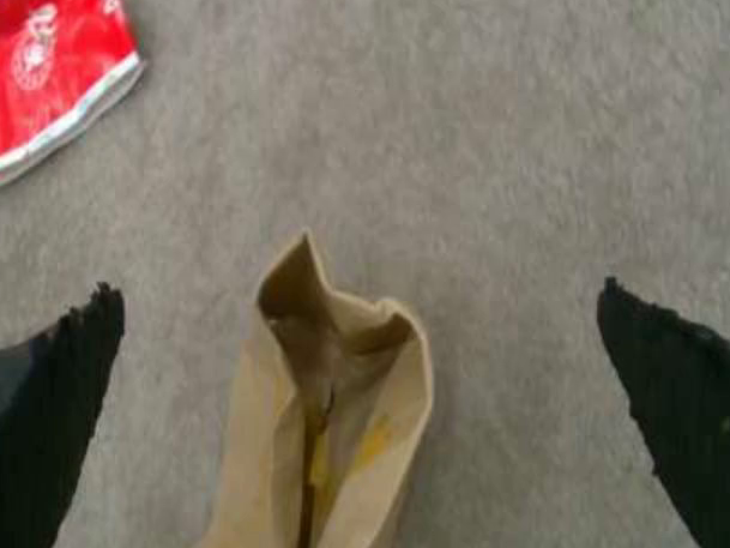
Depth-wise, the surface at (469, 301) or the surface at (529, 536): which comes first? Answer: surface at (529, 536)
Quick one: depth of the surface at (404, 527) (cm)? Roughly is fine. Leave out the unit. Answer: 25
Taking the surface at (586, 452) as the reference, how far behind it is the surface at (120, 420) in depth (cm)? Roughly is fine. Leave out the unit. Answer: 10
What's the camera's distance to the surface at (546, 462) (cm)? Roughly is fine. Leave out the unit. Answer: 23
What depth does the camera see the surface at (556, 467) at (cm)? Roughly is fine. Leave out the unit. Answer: 23
